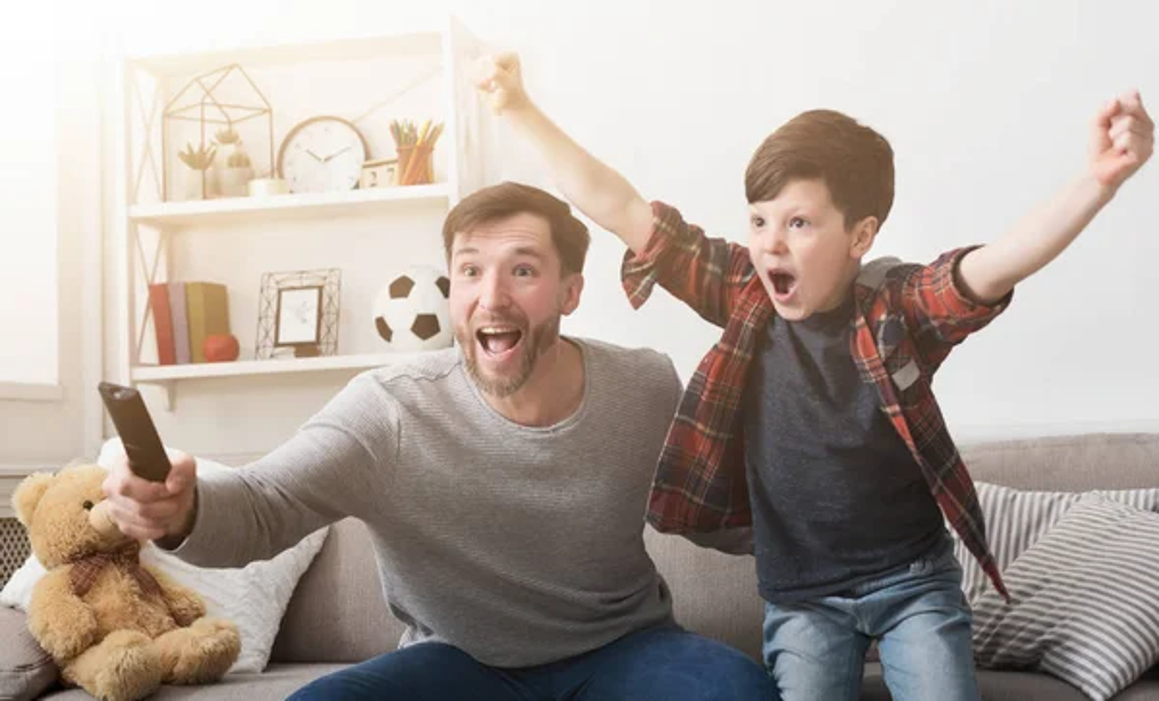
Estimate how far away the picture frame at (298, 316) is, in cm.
320.7
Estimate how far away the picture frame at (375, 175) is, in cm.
314.8
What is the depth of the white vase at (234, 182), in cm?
322.3
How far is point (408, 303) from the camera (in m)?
3.006
